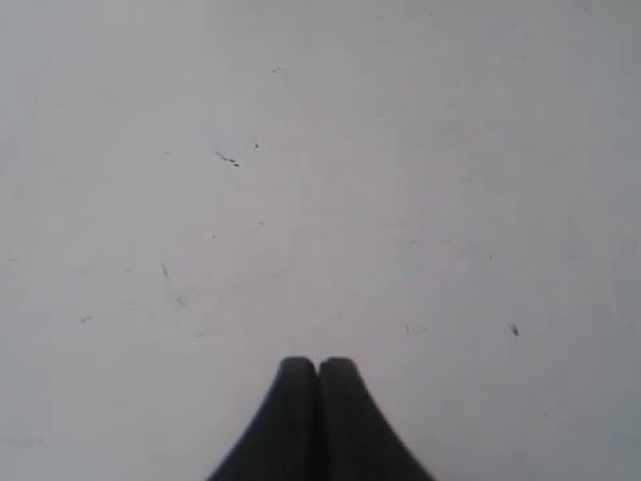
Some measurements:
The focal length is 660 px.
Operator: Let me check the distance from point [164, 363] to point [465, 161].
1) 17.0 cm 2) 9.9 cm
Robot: 1
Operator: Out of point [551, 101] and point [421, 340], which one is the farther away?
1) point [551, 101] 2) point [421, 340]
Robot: 1
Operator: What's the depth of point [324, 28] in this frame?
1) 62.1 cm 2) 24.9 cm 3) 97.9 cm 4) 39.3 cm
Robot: 4
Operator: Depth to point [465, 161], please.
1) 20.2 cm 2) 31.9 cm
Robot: 2
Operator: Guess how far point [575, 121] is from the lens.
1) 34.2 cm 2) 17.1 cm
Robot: 1
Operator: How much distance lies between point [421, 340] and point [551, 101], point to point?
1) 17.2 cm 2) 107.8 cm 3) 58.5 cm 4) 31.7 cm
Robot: 1
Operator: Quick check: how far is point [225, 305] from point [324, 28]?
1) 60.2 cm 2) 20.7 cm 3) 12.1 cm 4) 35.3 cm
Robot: 2
